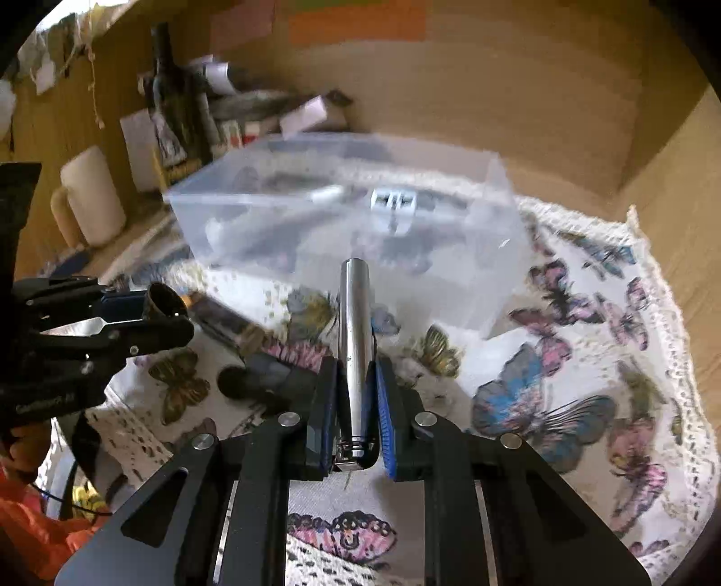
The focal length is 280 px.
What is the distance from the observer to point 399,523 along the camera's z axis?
0.308ft

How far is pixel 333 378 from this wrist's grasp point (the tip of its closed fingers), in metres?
0.028

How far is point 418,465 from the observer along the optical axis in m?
0.064

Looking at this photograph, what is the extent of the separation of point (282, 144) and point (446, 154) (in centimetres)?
18.1

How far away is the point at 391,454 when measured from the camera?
0.229 feet

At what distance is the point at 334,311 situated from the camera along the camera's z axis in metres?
0.183

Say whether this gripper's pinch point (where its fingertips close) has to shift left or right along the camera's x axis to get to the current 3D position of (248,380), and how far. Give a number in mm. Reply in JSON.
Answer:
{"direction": "left", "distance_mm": 62}

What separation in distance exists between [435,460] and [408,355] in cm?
10.0

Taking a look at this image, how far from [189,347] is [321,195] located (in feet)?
0.607

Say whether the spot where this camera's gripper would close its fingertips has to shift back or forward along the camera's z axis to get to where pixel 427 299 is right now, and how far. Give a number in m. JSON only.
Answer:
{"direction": "forward", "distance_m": 0.035}

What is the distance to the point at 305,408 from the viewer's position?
8.6 cm

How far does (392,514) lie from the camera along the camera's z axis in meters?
0.098

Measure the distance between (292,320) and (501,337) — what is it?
5.47 inches

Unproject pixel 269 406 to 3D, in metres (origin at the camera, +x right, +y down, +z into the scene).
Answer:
(-0.045, 0.058, 0.138)

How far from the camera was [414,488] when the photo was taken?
4.17 inches

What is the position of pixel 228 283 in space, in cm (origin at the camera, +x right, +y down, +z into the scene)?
(-10.0, -1.2, 20.7)

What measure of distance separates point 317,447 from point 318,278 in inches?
5.11

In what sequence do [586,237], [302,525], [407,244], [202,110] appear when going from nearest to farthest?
1. [302,525]
2. [407,244]
3. [586,237]
4. [202,110]

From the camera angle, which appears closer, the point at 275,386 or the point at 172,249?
the point at 275,386

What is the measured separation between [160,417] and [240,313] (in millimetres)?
93

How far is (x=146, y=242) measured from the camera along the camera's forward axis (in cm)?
26.5

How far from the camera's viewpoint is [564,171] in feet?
0.909

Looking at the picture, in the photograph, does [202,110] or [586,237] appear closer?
[586,237]

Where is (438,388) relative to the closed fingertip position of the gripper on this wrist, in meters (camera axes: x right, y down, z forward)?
(0.046, 0.013, 0.014)

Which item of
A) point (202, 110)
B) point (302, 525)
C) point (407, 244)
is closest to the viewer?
point (302, 525)

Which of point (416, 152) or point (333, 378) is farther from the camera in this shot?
point (416, 152)

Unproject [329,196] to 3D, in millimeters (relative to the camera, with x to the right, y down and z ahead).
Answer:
(-24, -102, 263)
